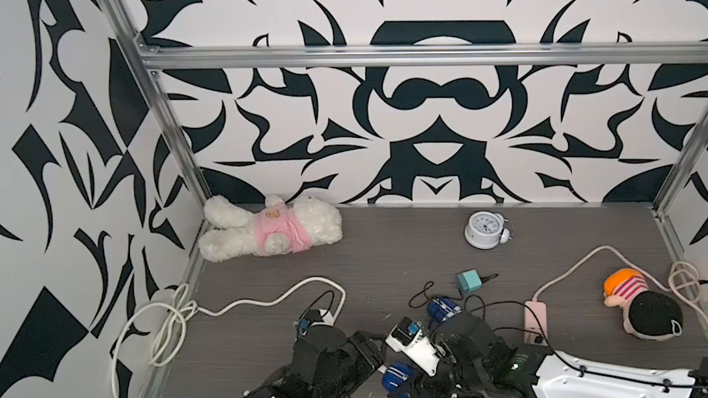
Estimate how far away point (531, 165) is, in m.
1.172
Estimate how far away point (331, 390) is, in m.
0.678
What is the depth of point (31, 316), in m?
0.695
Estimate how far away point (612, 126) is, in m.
1.096
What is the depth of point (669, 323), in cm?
91.5
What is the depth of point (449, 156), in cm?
115.3
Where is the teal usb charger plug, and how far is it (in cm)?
(470, 280), 105.1 cm
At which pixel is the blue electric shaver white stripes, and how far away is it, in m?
(394, 376), 0.792 m
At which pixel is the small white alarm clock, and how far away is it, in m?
(483, 229), 1.126 m
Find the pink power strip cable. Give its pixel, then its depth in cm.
(684, 278), 113.3 cm
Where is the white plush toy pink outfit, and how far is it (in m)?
(232, 232), 1.033 m
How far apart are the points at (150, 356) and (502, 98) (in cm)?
91.9
